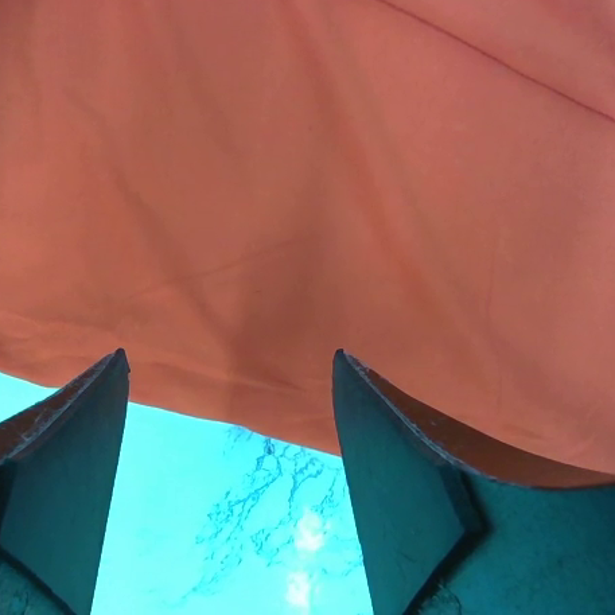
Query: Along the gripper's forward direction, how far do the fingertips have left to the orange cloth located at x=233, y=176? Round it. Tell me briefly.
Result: 0.11 m from the fingertips.
